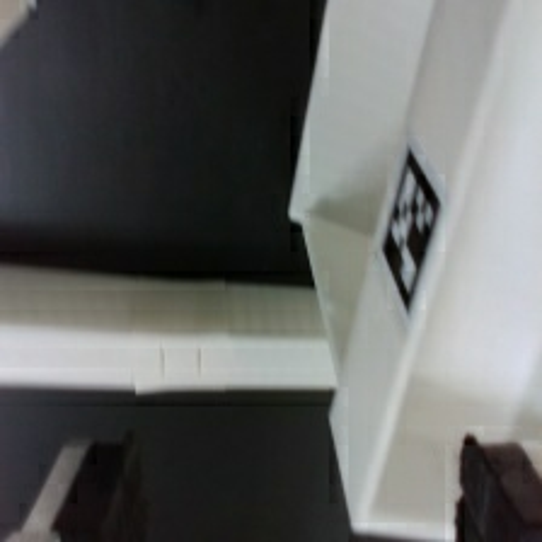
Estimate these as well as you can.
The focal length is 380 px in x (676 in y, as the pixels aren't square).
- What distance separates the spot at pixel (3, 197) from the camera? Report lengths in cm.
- ~20.3 centimeters
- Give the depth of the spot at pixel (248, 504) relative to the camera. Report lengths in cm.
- ~30.3 centimeters
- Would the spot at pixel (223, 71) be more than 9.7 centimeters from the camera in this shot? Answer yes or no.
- Yes
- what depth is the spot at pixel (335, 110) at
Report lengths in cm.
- ~21.3 centimeters
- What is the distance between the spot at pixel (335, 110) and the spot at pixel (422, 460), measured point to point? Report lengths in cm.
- ~11.4 centimeters
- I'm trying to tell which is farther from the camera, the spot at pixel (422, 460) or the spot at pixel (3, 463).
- The spot at pixel (3, 463)
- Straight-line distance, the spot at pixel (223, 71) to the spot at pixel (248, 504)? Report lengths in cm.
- ~19.3 centimeters
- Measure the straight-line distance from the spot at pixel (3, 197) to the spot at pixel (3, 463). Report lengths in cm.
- ~11.6 centimeters
